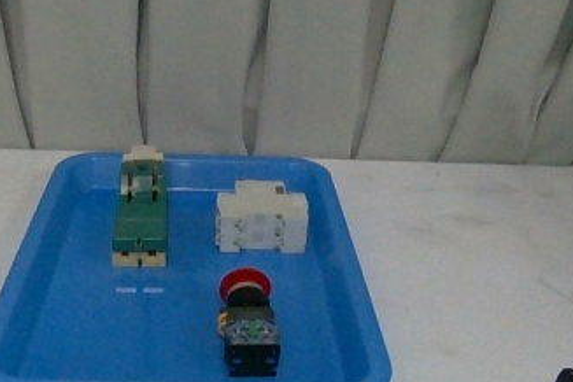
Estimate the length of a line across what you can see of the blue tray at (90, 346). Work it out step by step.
Actual span ≈ 25.8 cm
Opposite edges: (9, 276), (365, 284)
Span in the image = √((365 - 9)² + (284 - 276)²) = 356 px
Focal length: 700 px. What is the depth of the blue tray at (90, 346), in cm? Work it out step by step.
Distance = focal length × actual span / span in the image = 700 × 25.8 / 356 = 50.7 cm
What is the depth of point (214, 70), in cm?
69.1
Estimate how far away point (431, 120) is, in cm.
72.4
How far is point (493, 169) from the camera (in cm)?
74.4
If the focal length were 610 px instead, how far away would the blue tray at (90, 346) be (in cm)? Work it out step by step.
Distance = focal length × actual span / span in the image = 610 × 25.8 / 356 = 44.2 cm
